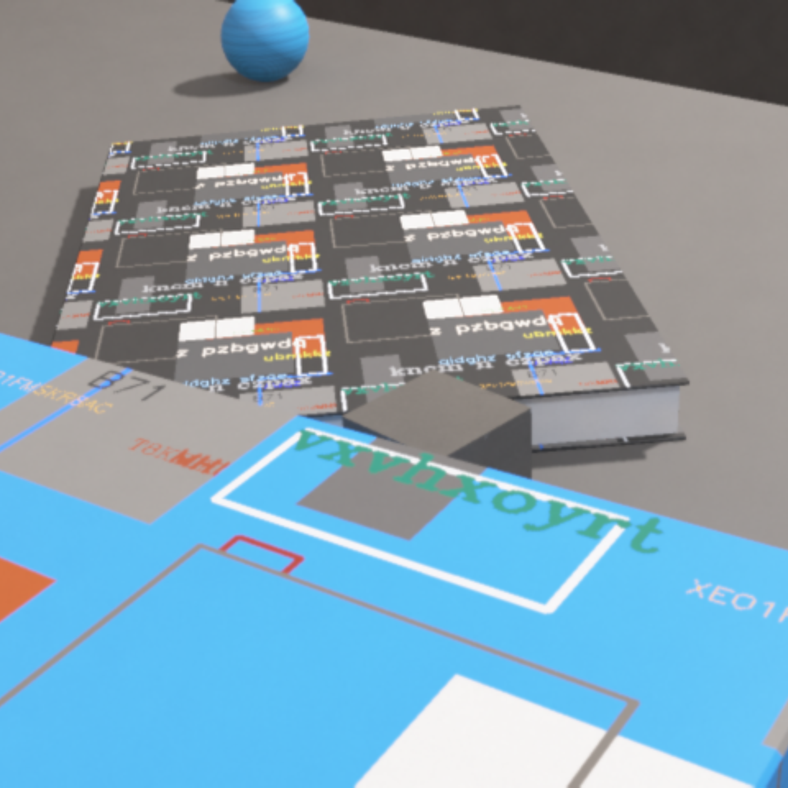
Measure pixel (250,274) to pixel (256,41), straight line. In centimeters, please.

About 24.5 cm.

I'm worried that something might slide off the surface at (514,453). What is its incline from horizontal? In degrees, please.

About 90 deg.

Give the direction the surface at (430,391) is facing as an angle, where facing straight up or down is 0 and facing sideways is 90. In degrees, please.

About 0 deg.

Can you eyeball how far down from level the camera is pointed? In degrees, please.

About 28 deg.

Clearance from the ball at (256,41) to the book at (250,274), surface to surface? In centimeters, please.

About 10.6 cm.

